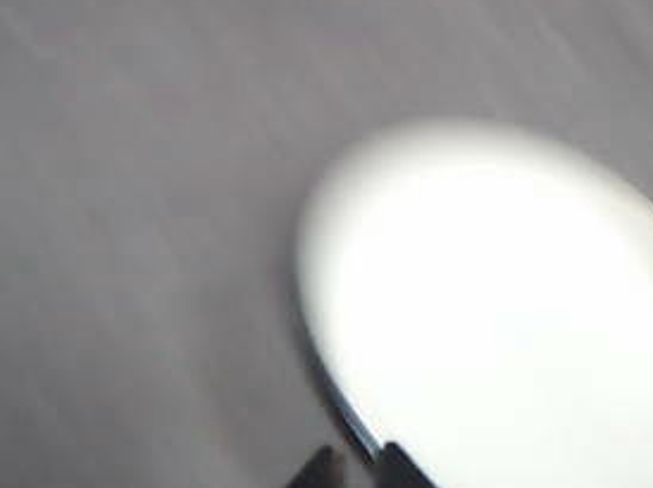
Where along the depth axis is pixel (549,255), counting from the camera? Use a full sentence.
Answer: The distance from the camera to pixel (549,255) is 51.4 centimetres.
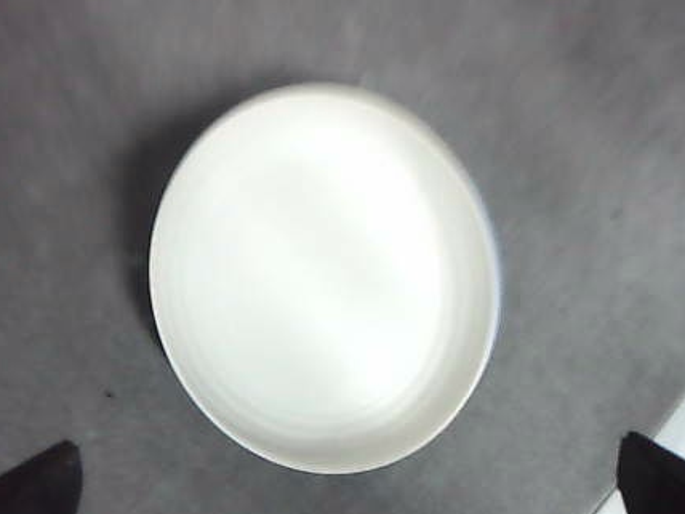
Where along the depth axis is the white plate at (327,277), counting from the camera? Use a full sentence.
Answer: The distance from the camera to the white plate at (327,277) is 40.7 centimetres.
